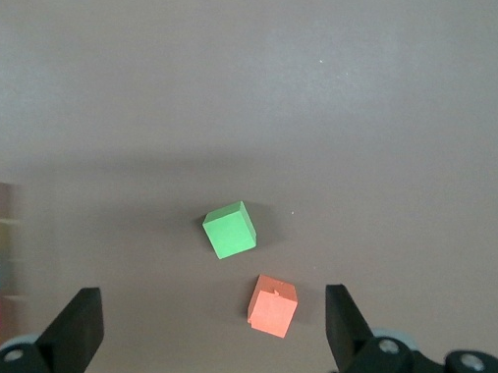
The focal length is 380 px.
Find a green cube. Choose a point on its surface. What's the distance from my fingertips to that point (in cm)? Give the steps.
Where the fingertips would meet: pixel (215, 291), depth ~ 16.4 cm
Green cube: pixel (230, 231), depth ~ 55.7 cm
Ahead = object depth - fingertip depth = 55.7 - 16.4 = 39.3 cm
Right of the fingertips ~ -0.3 cm
Down from the fingertips ~ 5.5 cm
Distance = sqrt(ahead**2 + right**2 + down**2) = sqrt(39.3**2 + (-0.3)**2 + 5.5**2) = 39.7 cm
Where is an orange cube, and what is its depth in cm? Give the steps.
Location: (272, 305)
Edges: (264, 332), (281, 281)
Span in pixels = sqrt((281 - 264)**2 + (332 - 281)**2) = 54 px
Actual span ~ 8.1 cm
Depth = focal length * actual span / span in pixels = 380 * 8.1 / 54 = 57.0 cm
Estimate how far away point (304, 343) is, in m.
0.635
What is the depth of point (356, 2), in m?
0.569
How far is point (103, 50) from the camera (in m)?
0.595
